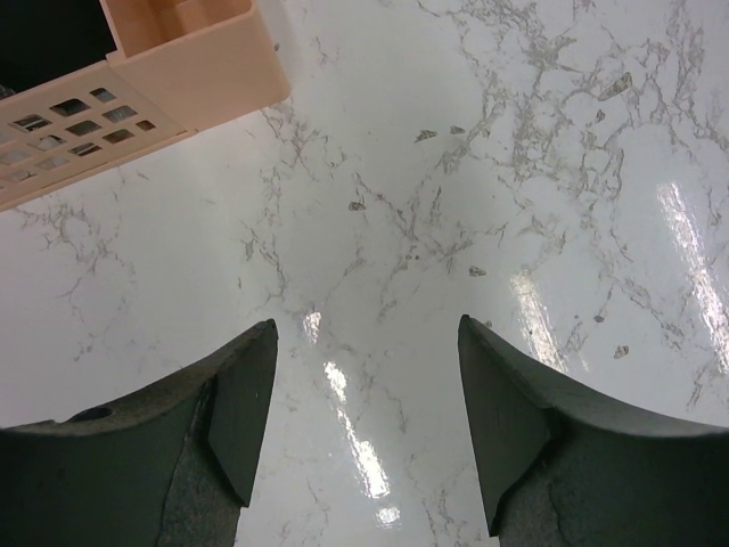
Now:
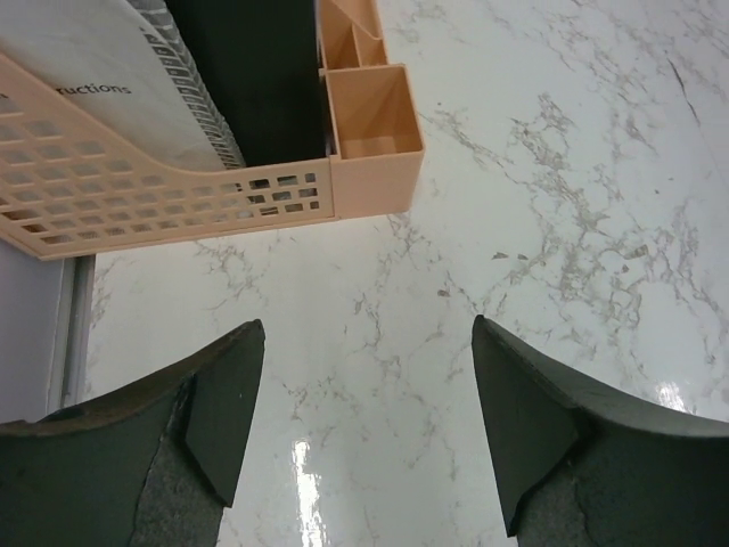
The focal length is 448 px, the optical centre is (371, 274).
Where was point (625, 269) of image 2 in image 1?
[601, 116]
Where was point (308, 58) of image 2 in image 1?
out of view
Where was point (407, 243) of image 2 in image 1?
[296, 145]
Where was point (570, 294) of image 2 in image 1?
[526, 170]
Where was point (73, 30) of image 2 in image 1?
out of view
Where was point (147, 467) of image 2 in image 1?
on the gripper
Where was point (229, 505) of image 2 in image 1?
on the gripper
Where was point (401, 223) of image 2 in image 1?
[283, 118]
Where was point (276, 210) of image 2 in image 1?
[94, 145]
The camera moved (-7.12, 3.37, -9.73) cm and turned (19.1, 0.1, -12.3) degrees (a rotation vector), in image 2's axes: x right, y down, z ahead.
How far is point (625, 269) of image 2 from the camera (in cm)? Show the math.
In image 1: (601, 116)
Lens distortion: small
Corrected for the turn = (601, 116) rotated by (-19.1, -0.1, 12.3) degrees = (602, 320)
Parallax in y = 320 - 269 = 51 px
Pixels from centre = 320 - 274 = 46 px
Depth = (focal length · move down - pixels from centre · move ahead) / parallax = (448 · 3.37 - 46 · (-9.73)) / 51 = (1509.76 - (-447.58)) / 51 = 1957.34 / 51 = 38.4 cm
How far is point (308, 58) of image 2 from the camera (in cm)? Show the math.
In image 1: out of view, so can't triangulate
Depth ≈ 27.7 cm
